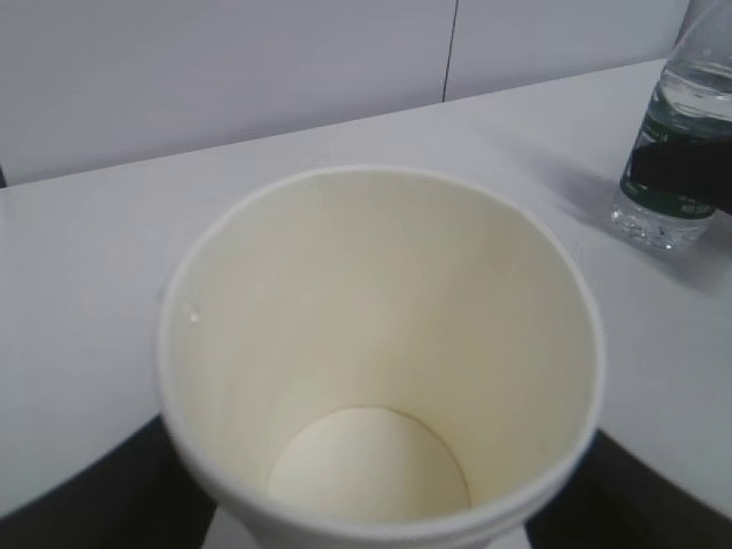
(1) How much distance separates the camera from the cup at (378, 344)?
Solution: 13.9 cm
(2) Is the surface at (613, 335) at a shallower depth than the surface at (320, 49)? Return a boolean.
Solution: True
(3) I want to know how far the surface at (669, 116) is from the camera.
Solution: 30.5 cm
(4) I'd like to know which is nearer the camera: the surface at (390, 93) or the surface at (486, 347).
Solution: The surface at (486, 347)
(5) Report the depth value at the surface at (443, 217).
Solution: 11.6 cm
